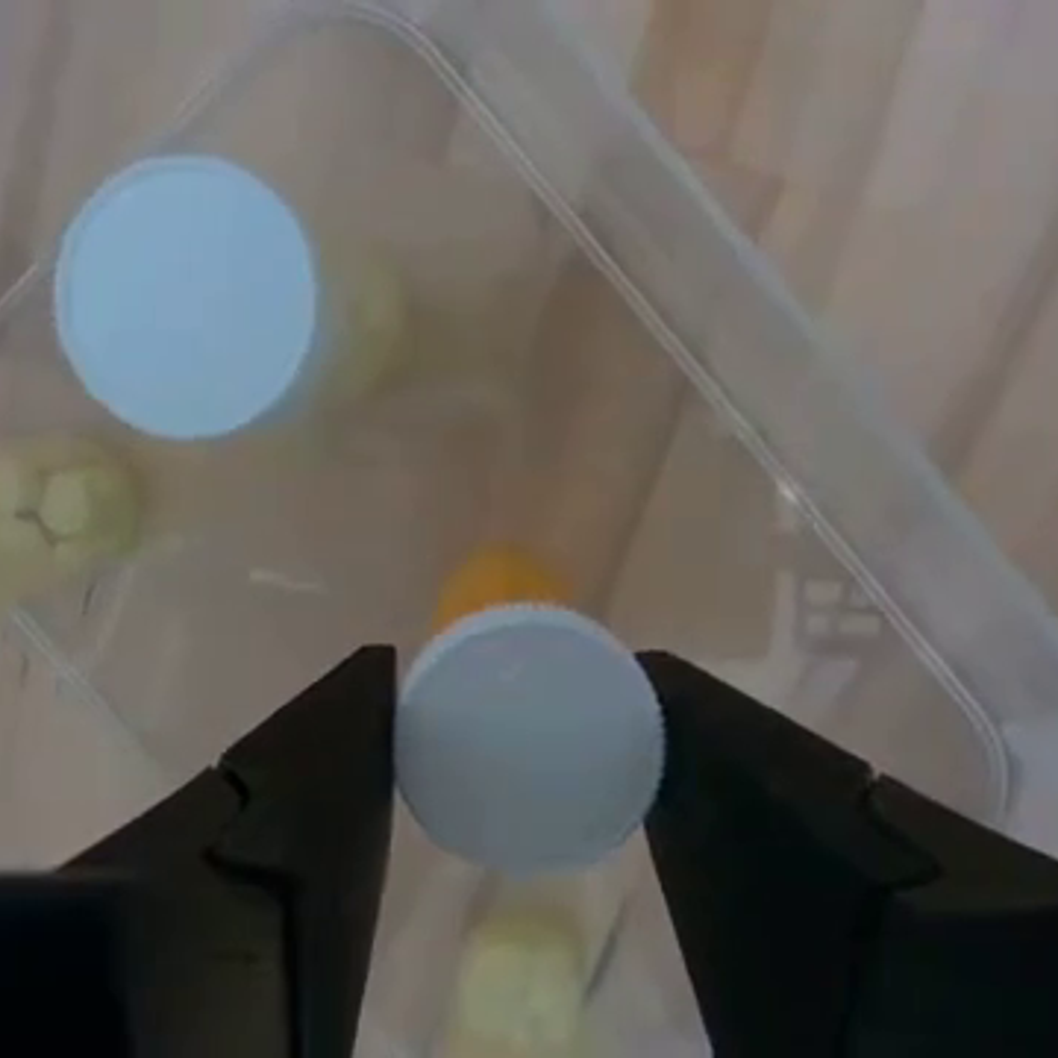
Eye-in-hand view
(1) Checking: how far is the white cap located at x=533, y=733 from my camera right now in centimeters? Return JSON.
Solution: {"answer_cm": 8.8}
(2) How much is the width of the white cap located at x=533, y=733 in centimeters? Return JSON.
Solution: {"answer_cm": 2.5}
